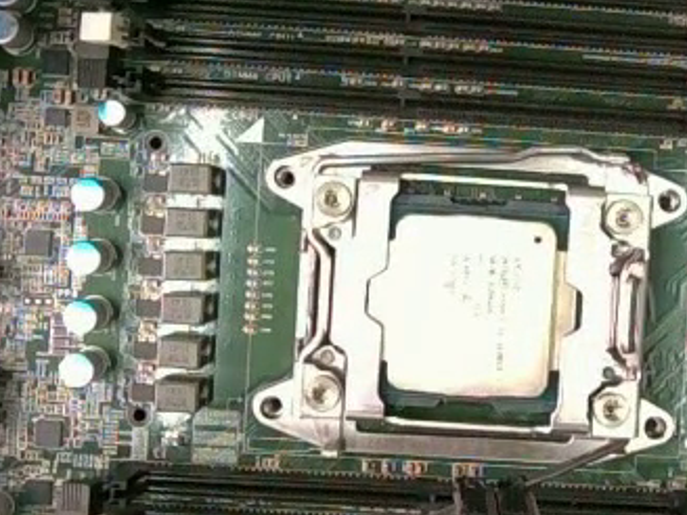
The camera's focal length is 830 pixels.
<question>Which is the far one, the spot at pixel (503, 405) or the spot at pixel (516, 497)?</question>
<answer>I'd go with the spot at pixel (503, 405).</answer>
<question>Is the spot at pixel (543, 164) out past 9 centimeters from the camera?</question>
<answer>yes</answer>
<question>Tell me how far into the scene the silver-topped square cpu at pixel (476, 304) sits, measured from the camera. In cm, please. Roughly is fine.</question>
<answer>Roughly 20 centimeters.</answer>
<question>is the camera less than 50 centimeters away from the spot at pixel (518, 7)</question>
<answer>yes</answer>
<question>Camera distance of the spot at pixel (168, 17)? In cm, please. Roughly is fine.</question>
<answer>Its depth is about 21 centimeters.</answer>
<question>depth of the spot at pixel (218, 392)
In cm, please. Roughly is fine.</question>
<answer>21 centimeters from the camera.</answer>
